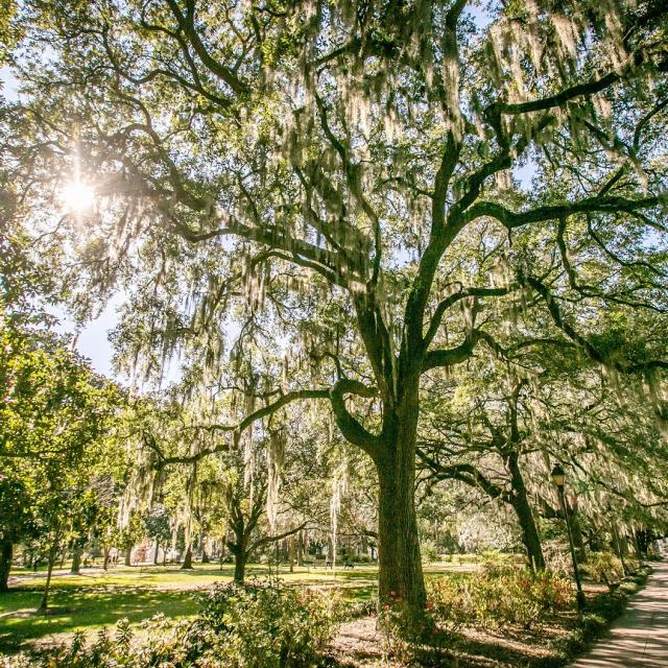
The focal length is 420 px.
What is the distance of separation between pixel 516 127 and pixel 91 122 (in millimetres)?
7649

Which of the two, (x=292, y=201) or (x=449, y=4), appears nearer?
(x=449, y=4)

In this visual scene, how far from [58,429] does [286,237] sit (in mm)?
6804

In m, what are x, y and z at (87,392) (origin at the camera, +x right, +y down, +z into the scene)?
(-5.55, 1.33, 9.44)

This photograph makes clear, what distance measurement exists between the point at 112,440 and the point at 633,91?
12626 mm

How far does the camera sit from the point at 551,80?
798 centimetres

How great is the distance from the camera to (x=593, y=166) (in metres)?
9.69

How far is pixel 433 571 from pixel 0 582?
76.7 ft

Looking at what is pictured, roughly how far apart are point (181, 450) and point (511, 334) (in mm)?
9409

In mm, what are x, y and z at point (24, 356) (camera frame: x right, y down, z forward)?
(-6078, 441, 8242)

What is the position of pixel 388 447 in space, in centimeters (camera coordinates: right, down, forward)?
(100, 207, 768)

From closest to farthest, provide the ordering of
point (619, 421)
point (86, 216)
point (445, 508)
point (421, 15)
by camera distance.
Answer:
point (421, 15), point (86, 216), point (619, 421), point (445, 508)

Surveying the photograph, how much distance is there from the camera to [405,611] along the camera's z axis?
249 inches

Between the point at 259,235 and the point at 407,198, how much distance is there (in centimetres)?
279

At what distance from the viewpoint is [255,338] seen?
35.4ft

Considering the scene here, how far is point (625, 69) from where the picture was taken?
5.64 m

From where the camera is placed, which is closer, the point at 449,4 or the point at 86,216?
the point at 449,4

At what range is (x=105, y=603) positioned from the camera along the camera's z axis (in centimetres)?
1420

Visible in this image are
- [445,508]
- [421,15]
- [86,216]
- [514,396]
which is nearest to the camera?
[421,15]

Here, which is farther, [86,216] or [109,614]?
[109,614]

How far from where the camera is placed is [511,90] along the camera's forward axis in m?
6.48

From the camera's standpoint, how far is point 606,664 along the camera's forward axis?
6.01 m

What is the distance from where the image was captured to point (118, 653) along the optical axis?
3.72 metres
